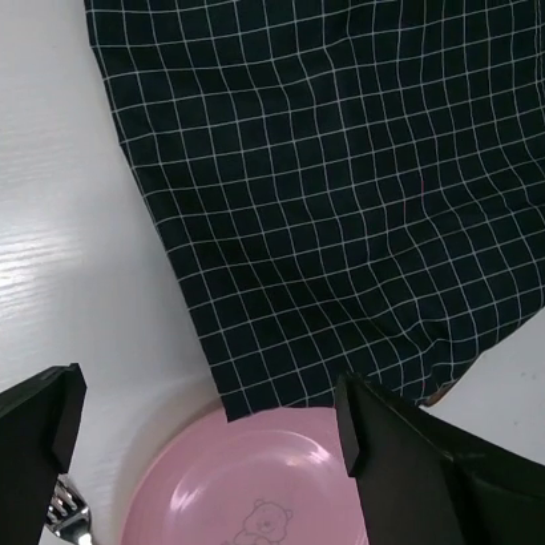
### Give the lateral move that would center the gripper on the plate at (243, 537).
0.7 inches right

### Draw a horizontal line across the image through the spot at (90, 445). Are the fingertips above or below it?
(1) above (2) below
1

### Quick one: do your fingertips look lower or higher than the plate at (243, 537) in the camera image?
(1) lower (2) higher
2

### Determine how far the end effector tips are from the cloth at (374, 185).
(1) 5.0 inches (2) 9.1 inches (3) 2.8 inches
2

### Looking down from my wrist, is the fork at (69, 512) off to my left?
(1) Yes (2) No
1

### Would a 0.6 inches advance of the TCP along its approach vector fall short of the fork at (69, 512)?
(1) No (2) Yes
2

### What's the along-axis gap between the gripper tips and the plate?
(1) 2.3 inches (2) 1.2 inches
2

